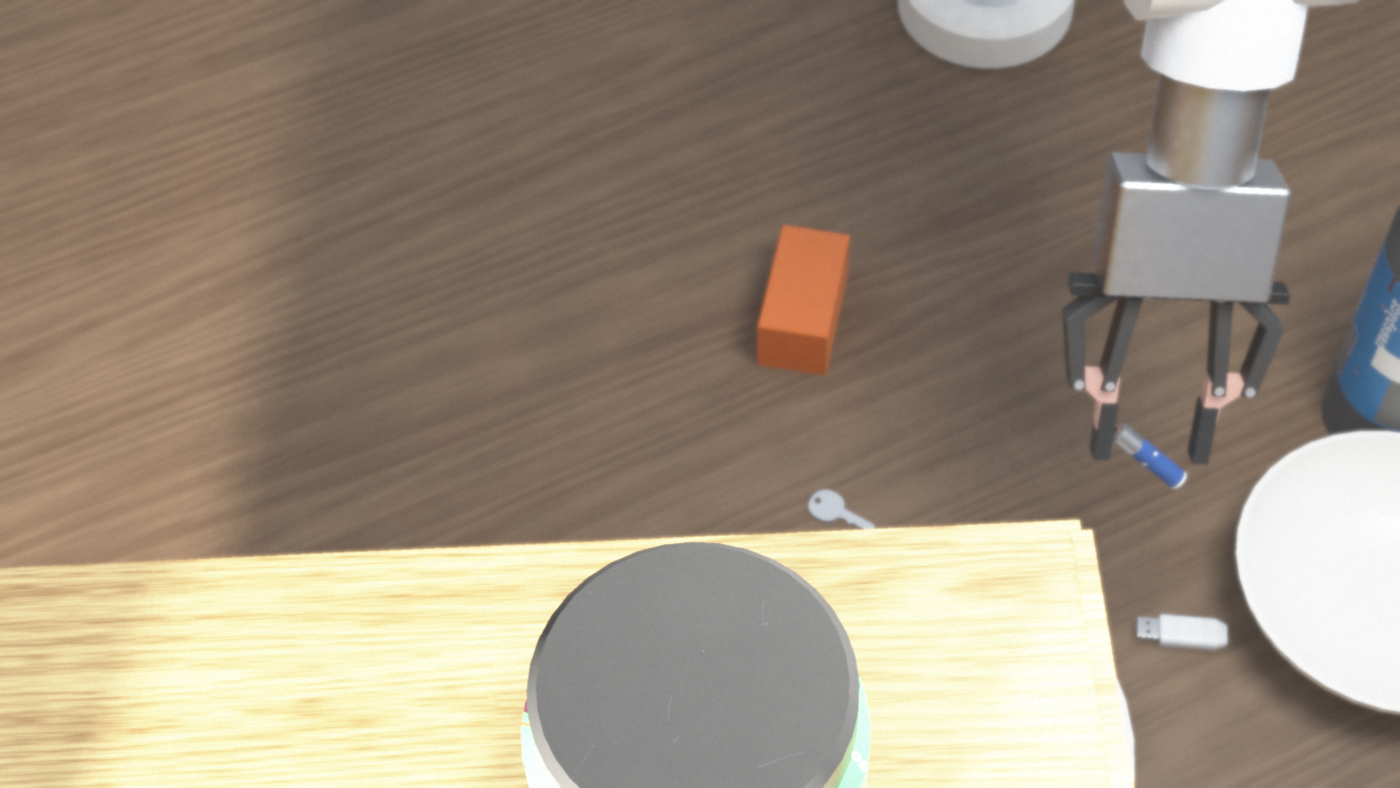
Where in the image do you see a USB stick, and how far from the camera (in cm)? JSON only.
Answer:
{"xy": [1183, 632], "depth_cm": 111.4}

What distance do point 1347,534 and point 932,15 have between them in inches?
16.89

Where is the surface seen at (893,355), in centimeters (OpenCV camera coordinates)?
(11.5, -2.3, 123.1)

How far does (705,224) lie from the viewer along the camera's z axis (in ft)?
4.235

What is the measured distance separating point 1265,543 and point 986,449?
0.165 meters

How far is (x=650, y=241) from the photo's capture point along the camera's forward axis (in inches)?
50.57

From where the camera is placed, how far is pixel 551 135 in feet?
4.381

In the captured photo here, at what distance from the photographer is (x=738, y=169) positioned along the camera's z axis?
131.5 centimetres

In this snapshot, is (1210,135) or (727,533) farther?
(727,533)

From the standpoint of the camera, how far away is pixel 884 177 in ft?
4.291

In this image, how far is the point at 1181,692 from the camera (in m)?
1.104

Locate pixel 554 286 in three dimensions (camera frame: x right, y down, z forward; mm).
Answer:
(-89, -66, 1267)

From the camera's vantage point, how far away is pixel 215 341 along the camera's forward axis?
49.25 inches

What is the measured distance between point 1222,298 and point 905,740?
1.627 ft

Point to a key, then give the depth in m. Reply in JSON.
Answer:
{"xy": [834, 510], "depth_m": 1.169}

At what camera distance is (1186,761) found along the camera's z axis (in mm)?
1082

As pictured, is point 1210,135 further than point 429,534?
No

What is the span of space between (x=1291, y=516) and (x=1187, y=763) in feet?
0.515
